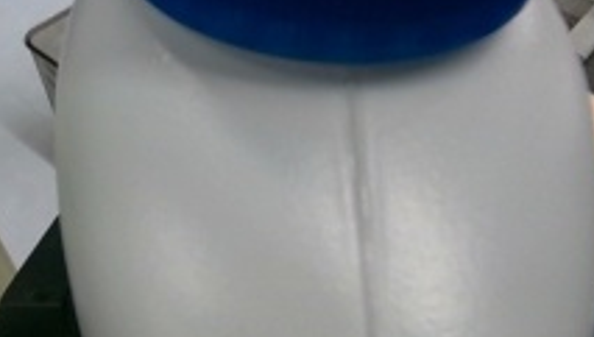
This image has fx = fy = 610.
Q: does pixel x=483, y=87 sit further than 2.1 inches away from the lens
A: yes
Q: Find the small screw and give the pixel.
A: I can't find the small screw in this picture.
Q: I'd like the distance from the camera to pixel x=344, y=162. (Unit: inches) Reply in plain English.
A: It's 3 inches away.
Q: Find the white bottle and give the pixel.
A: x=330, y=332
